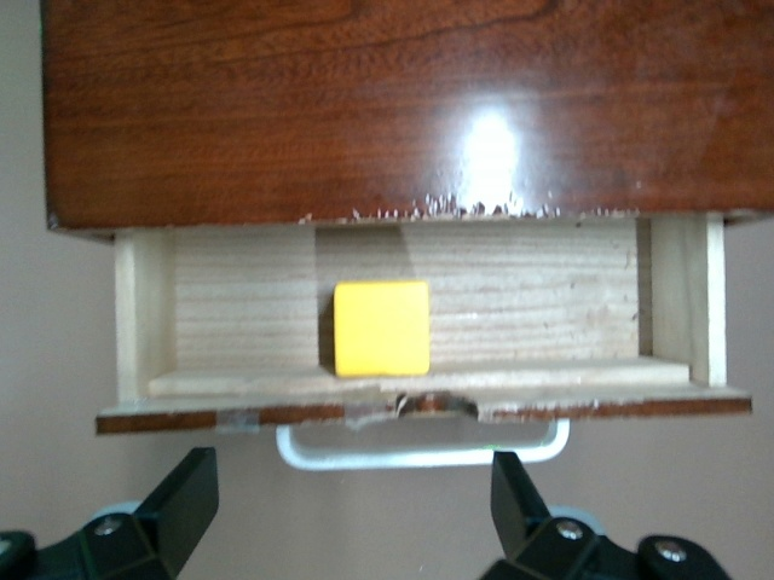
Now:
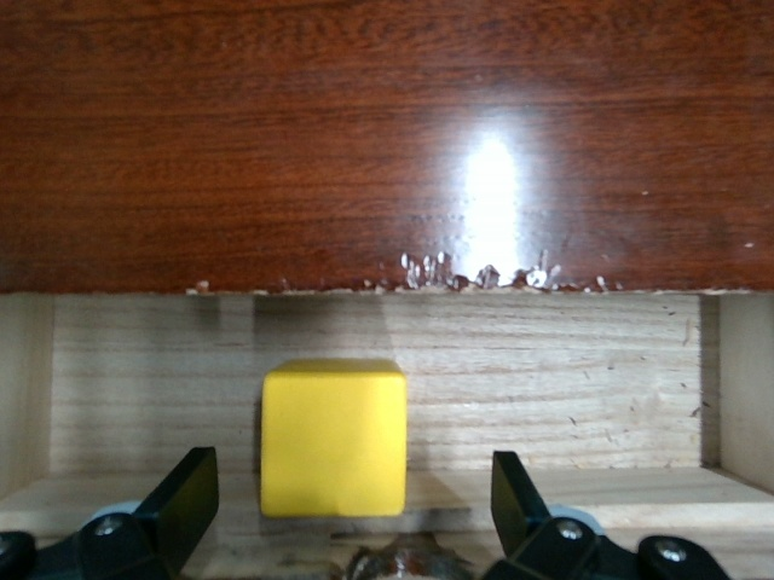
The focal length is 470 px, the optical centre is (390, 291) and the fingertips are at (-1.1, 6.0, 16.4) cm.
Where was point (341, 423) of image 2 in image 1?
[386, 315]
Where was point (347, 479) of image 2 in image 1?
[391, 351]
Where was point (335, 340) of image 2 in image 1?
[374, 271]
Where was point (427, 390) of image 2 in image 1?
[440, 305]
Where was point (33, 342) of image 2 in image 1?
[166, 276]
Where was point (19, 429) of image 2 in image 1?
[162, 334]
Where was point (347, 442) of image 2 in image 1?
[391, 327]
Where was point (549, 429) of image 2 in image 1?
[529, 331]
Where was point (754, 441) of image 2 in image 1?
[671, 331]
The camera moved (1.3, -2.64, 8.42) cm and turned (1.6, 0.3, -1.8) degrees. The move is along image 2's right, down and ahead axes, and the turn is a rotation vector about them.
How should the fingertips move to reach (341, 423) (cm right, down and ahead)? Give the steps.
In image 1: (386, 315)
Lens distortion: small
Corrected for the turn = (386, 315) rotated by (-1.6, -0.3, 1.8) degrees = (383, 328)
Shift in y = 328 - 423 = -95 px
Pixels from centre = 328 - 291 = 37 px
Depth = (focal length * move down - pixels from centre * move ahead) / shift = (470 * (-2.64) - 37 * 8.42) / (-95) = (-1240.8 - 311.54) / (-95) = -1552.34 / (-95) = 16.3 cm
Right of the camera = (x - centre x) * depth / focal length = (341 - 390) * 16.3 / 470 = -1.7 cm
Down from the camera = (y - centre y) * depth / focal length = (423 - 291) * 16.3 / 470 = 4.6 cm
From the fingertips = (right, down, depth) - fingertips = (-1.7, 4.6, 16.3) - (-1.1, 6.0, 16.4) = (-0.6, -1.4, -0.1) cm
Would the fingertips close on that exact spot? maybe
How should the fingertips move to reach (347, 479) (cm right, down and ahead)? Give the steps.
In image 1: (391, 351)
Lens distortion: small
Corrected for the turn = (391, 351) rotated by (-1.6, -0.3, 1.8) degrees = (386, 364)
Shift in y = 364 - 479 = -115 px
Pixels from centre = 364 - 291 = 73 px
Depth = (focal length * move down - pixels from centre * move ahead) / shift = (470 * (-2.64) - 73 * 8.42) / (-115) = (-1240.8 - 614.66) / (-115) = -1855.46 / (-115) = 16.1 cm
Right of the camera = (x - centre x) * depth / focal length = (347 - 390) * 16.1 / 470 = -1.5 cm
Down from the camera = (y - centre y) * depth / focal length = (479 - 291) * 16.1 / 470 = 6.4 cm
From the fingertips = (right, down, depth) - fingertips = (-1.5, 6.4, 16.1) - (-1.1, 6.0, 16.4) = (-0.4, 0.4, -0.3) cm
Would the fingertips close on that exact spot? yes
